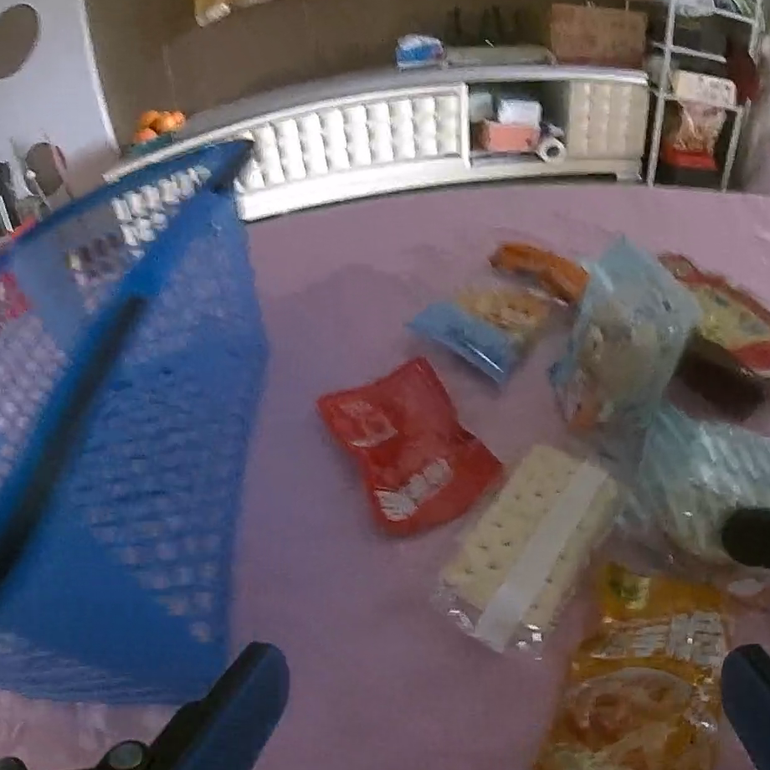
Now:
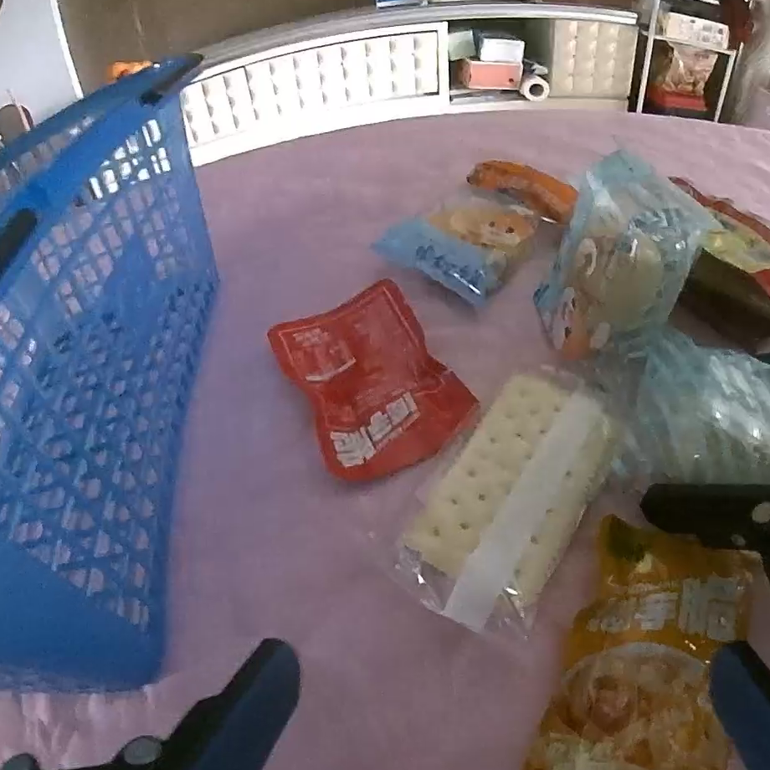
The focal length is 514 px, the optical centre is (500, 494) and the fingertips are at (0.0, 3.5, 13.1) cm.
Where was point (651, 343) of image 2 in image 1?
[649, 415]
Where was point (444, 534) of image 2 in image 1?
[476, 573]
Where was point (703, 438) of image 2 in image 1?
[693, 499]
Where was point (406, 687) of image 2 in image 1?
[437, 701]
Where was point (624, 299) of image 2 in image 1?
[625, 380]
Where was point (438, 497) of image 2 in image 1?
[471, 543]
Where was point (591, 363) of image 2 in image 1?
[598, 434]
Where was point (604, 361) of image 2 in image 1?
[610, 432]
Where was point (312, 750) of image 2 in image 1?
[355, 753]
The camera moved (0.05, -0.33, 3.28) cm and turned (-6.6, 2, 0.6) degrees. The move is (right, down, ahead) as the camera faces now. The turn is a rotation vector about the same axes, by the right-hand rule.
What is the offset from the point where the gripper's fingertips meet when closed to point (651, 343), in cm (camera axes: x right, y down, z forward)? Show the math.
Same point in image 1: (649, 415)
Lens distortion: too large to triangulate
Depth ≈ 17.5 cm
Right of the camera ≈ 5.5 cm
Down from the camera ≈ -5.5 cm
From the fingertips = (right, down, depth) − fingertips = (5.5, -5.5, 17.5) − (0.0, 3.5, 13.1) = (5.5, -9.0, 4.4) cm
Would the fingertips close on that exact spot? no
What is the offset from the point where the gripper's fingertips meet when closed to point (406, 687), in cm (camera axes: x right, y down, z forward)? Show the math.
Same point in image 1: (437, 701)
Lens distortion: too large to triangulate
Depth ≈ 13.8 cm
Right of the camera ≈ -2.7 cm
Down from the camera ≈ 5.5 cm
From the fingertips = (right, down, depth) − fingertips = (-2.7, 5.5, 13.8) − (0.0, 3.5, 13.1) = (-2.7, 2.0, 0.7) cm
Would the fingertips close on that exact spot? no
